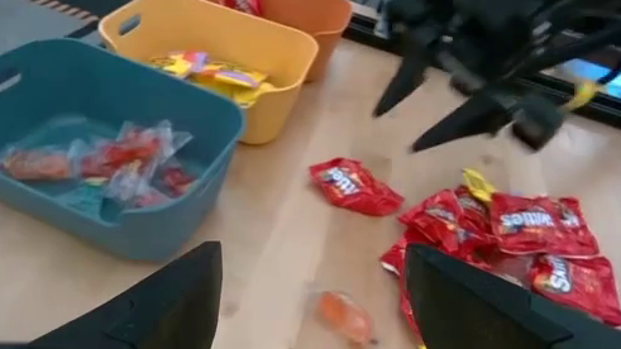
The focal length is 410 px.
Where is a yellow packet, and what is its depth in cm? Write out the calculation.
Position in the image: (481, 189)
Edge pixels: (462, 170), (491, 199)
Span in the image = sqrt((491 - 462)^2 + (199 - 170)^2) = 41 px
Real span ≈ 4.0 cm
Distance = focal length * real span / span in the image = 410 * 4.0 / 41 = 40.0 cm
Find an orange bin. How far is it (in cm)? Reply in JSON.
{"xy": [301, 6], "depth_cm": 59.7}
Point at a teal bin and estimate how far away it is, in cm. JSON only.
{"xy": [55, 94], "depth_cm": 37.3}
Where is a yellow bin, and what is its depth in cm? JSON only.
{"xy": [167, 23], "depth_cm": 47.7}
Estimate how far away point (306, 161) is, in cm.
43.1
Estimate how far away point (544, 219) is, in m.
0.375
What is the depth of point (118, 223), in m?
0.259
